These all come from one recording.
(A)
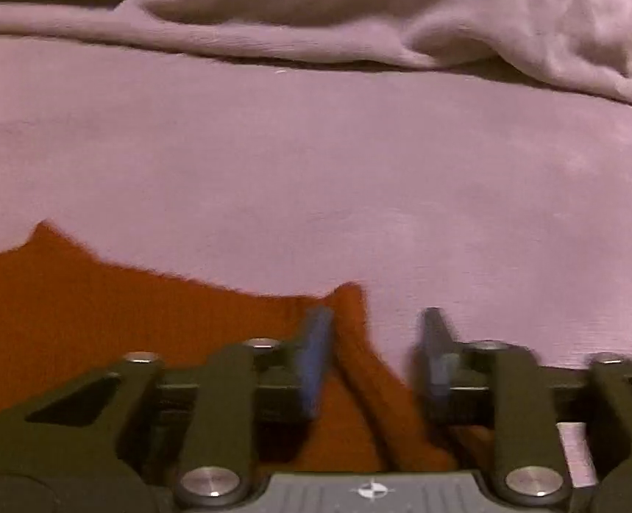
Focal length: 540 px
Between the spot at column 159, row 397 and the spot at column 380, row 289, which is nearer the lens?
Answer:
the spot at column 159, row 397
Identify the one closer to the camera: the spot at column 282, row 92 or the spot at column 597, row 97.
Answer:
the spot at column 282, row 92
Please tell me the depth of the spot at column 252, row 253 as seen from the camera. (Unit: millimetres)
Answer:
approx. 192 mm
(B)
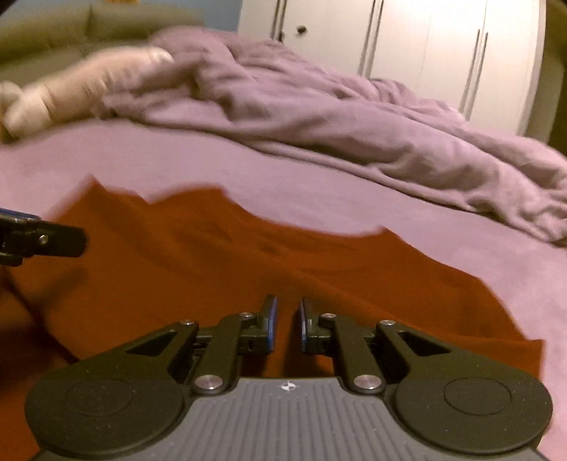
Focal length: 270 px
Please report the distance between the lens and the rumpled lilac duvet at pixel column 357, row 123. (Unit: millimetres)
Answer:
approx. 424 mm
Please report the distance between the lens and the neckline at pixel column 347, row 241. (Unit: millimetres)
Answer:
approx. 245 mm
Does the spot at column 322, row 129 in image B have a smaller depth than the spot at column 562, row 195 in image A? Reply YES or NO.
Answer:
NO
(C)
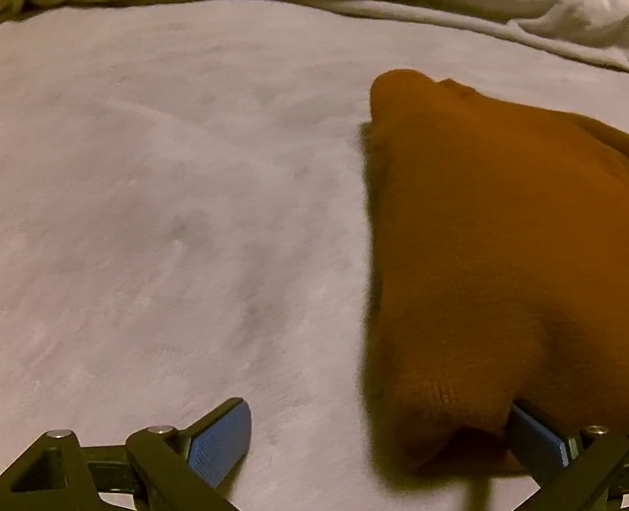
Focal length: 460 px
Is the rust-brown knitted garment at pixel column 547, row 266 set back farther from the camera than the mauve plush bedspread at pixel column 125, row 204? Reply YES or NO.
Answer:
NO
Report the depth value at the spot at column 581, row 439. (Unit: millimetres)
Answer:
approx. 89 mm
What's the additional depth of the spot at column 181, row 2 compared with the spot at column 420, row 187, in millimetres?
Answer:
approx. 316 mm
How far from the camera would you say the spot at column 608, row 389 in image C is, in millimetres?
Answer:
approx. 131 mm
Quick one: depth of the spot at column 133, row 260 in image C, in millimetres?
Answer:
approx. 231 mm
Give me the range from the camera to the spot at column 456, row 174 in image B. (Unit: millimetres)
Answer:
approx. 382 mm
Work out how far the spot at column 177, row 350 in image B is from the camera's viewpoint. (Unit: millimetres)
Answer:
approx. 67 mm
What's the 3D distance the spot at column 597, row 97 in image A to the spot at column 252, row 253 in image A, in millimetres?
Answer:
approx. 291 mm
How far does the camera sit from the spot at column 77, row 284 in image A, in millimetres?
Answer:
approx. 151 mm
